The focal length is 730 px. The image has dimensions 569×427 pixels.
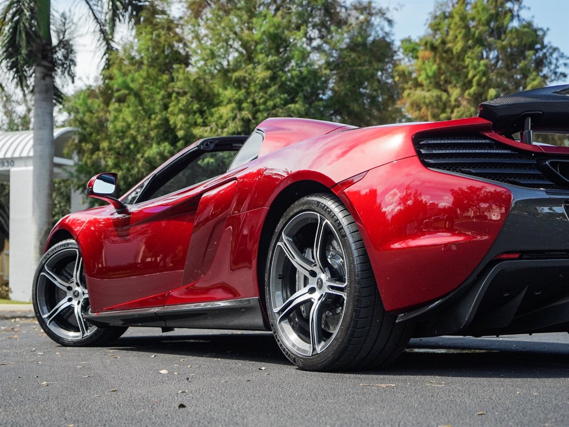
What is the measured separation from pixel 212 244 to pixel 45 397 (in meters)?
1.29

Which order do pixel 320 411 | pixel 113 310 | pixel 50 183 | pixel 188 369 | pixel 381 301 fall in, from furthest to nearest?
pixel 50 183, pixel 113 310, pixel 188 369, pixel 381 301, pixel 320 411

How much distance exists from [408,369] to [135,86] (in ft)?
68.1

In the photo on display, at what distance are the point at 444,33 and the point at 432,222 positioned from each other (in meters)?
26.3

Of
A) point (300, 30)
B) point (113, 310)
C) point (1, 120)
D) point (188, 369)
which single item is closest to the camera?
point (188, 369)

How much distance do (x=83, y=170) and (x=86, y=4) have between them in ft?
25.1

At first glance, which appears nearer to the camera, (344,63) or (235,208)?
(235,208)

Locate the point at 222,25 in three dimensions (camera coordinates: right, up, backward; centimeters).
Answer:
(-191, 576, -2219)

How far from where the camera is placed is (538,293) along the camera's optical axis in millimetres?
3004

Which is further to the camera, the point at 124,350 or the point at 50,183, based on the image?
the point at 50,183

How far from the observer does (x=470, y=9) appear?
27406 millimetres

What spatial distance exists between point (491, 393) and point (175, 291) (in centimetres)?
210

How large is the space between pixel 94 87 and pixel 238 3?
24.0 feet

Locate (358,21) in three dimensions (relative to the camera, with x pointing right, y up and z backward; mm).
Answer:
(2430, 6313, -23828)

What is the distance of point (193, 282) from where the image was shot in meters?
4.12

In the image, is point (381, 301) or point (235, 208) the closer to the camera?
point (381, 301)

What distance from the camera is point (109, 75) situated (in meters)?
24.1

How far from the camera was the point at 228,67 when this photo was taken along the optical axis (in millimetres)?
22109

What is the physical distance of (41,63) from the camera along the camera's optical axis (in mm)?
16812

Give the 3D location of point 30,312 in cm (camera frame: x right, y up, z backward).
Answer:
(-436, -169, -1244)

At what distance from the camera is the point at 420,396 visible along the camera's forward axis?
2.72 metres

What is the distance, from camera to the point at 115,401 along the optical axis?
2852 mm

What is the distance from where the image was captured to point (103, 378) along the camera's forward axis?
3.53 m
